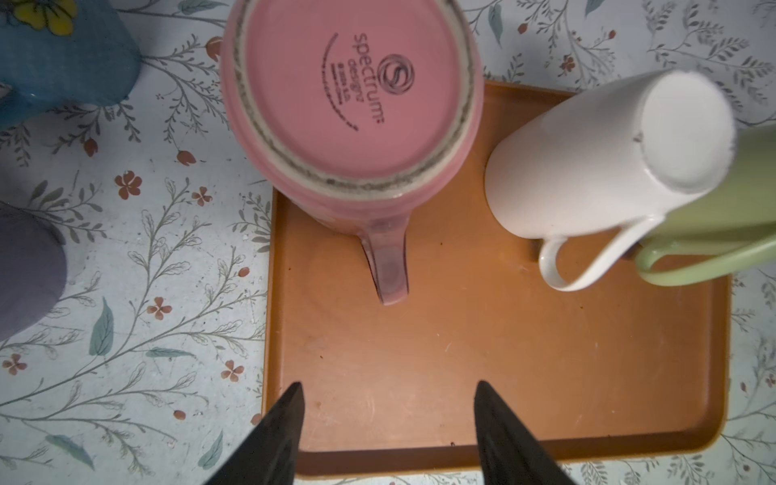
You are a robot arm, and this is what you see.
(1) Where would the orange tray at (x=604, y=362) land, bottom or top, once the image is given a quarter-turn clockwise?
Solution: bottom
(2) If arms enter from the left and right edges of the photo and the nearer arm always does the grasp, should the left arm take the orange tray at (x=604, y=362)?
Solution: no
